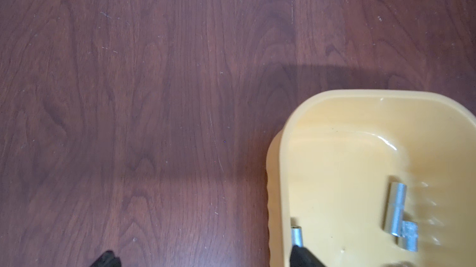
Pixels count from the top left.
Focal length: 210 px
Need depth of the long slim socket at pixel 393,225 from the camera.
Approximately 7.9 inches.
Need depth of the shallow yellow plastic storage box at pixel 356,140 from the camera.
Approximately 8.6 inches.
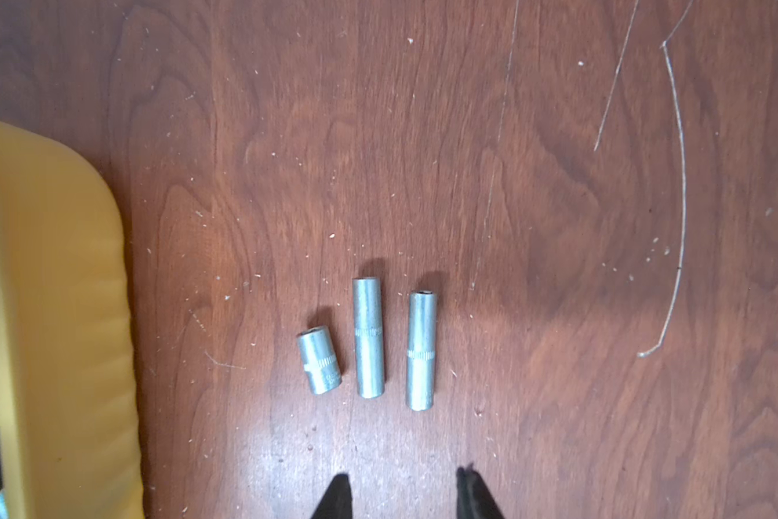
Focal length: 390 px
Need depth of the long socket at pixel 422,299 from the camera.
Approximately 6.1 inches.
Need depth of the short socket at pixel 314,340 from the camera.
Approximately 6.3 inches.
